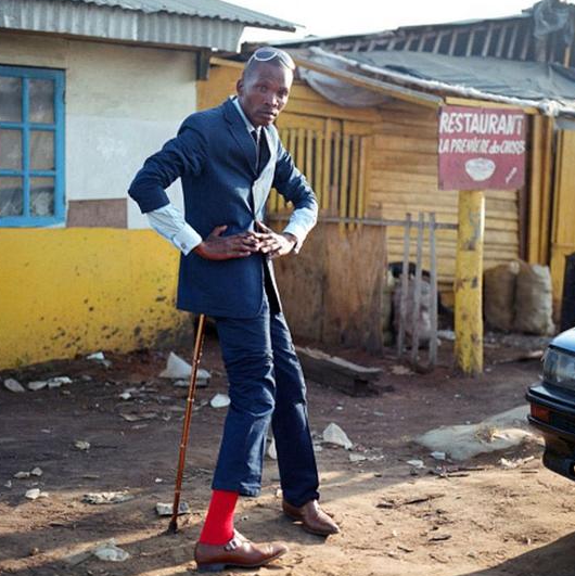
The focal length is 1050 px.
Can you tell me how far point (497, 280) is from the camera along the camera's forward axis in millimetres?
12332

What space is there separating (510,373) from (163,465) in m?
4.61

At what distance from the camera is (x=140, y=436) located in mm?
6923

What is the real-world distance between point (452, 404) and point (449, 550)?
12.4ft

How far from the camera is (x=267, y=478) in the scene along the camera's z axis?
5.81m

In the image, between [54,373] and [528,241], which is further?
[528,241]

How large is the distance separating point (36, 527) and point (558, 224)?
31.1ft

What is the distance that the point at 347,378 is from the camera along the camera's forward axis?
8627 millimetres

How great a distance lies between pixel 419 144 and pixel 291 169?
8015 mm

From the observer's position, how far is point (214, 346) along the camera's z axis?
10212 mm

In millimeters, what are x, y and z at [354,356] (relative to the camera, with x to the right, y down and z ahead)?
(633, 648, 9941)

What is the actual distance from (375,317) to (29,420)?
3.73 m

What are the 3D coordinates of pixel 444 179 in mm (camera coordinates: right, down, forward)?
(1337, -925, 8968)

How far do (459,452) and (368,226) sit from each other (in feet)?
11.7

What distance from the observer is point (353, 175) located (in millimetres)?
12126

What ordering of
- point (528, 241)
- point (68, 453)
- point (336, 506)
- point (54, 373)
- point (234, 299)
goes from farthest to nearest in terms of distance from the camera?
point (528, 241)
point (54, 373)
point (68, 453)
point (336, 506)
point (234, 299)

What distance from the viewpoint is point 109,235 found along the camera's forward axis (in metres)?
9.17

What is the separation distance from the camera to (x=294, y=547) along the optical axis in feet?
15.2

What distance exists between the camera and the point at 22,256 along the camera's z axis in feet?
28.3

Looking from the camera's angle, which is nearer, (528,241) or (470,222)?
(470,222)

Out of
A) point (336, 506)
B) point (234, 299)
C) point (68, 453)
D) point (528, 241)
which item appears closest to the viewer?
point (234, 299)

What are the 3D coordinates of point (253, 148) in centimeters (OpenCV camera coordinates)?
(-14, -59, 440)

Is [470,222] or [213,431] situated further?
[470,222]
